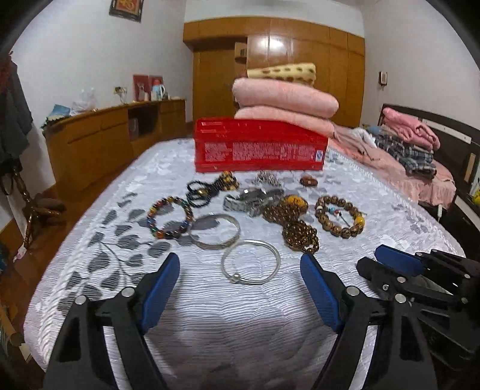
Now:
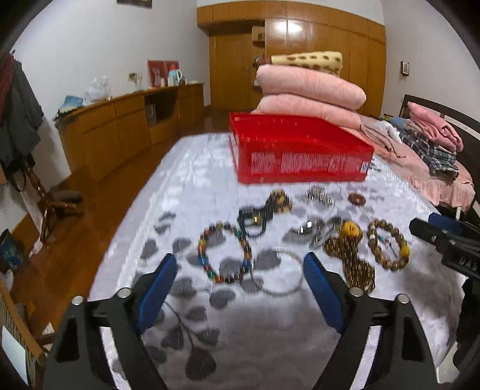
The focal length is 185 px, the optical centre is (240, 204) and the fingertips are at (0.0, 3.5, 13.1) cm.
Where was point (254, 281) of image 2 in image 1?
[190, 237]
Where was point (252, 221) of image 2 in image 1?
[199, 196]
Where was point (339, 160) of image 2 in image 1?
[290, 148]
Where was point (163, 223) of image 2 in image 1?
[125, 200]
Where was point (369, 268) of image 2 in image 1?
[310, 230]
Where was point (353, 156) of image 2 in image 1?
[305, 145]
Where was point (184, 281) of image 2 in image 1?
[131, 237]
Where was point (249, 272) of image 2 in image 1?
[187, 230]
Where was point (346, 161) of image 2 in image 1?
[298, 149]
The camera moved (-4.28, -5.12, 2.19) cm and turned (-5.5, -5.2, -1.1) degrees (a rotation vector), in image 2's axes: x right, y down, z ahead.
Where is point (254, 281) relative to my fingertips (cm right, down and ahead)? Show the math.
Same point in image 1: (190, 237)
Lens distortion: small
Corrected for the turn = (190, 237) rotated by (5.5, 5.2, 1.1) degrees = (208, 218)
Parallax in y = 218 - 281 = -63 px
Pixels from centre = 218 - 204 = 14 px
Depth = (focal length * move down - pixels from centre * move ahead) / parallax = (185 * (-5.12) - 14 * 2.19) / (-63) = (-947.2 - 30.66) / (-63) = -977.86 / (-63) = 15.5 cm
Right of the camera ~ 1.3 cm
Down from the camera ~ 6.9 cm
From the fingertips = (right, down, depth) - fingertips = (1.3, 6.9, 15.5) - (0.0, 3.5, 13.1) = (1.3, 3.4, 2.4) cm
Between the fingers? no
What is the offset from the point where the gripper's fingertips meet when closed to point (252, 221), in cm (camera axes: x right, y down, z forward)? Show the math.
Same point in image 1: (199, 196)
Lens distortion: small
Corrected for the turn = (199, 196) rotated by (5.5, 5.2, 1.1) degrees = (216, 178)
Parallax in y = 178 - 221 = -43 px
Pixels from centre = 178 - 204 = -26 px
Depth = (focal length * move down - pixels from centre * move ahead) / parallax = (185 * (-5.12) - (-26) * 2.19) / (-43) = (-947.2 - (-56.94)) / (-43) = -890.26 / (-43) = 20.7 cm
Right of the camera = (x - centre x) * depth / focal length = (252 - 240) * 20.7 / 185 = 1.3 cm
Down from the camera = (y - centre y) * depth / focal length = (221 - 204) * 20.7 / 185 = 1.9 cm
From the fingertips = (right, down, depth) - fingertips = (1.3, 1.9, 20.7) - (0.0, 3.5, 13.1) = (1.3, -1.6, 7.6) cm
Between the fingers? no
